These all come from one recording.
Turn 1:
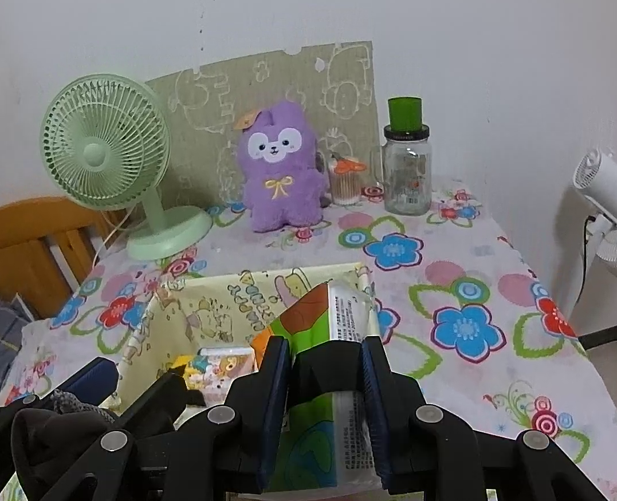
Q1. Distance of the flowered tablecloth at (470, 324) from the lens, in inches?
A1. 13.5

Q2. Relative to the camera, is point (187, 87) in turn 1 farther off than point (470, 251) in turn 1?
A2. yes

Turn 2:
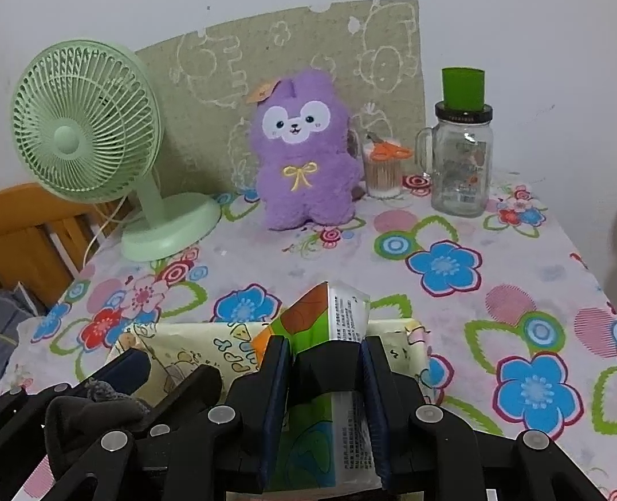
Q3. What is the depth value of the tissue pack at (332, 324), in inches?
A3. 4.4

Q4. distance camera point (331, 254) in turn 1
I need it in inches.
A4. 19.5

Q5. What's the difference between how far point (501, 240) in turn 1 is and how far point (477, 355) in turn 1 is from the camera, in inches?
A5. 6.0

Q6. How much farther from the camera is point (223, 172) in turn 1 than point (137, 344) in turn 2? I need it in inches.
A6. 18.1

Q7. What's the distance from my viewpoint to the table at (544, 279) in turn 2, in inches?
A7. 12.2

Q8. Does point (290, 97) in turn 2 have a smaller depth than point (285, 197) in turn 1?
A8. yes

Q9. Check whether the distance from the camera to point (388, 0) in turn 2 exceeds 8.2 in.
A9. yes

